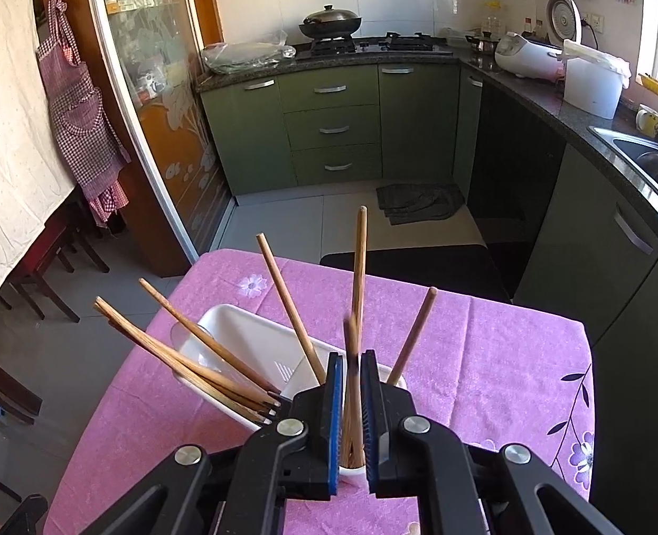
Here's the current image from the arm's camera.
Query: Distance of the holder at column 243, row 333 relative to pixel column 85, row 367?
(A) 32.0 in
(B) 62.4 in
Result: (B) 62.4 in
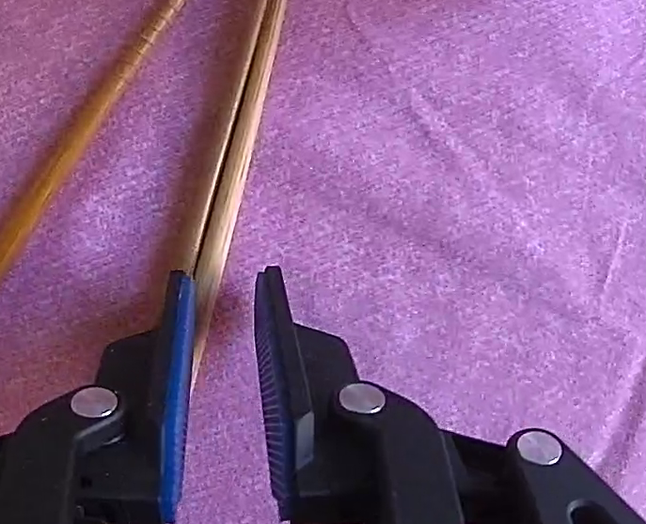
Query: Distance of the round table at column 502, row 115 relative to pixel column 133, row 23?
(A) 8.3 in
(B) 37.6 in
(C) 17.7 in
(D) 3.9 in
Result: (D) 3.9 in
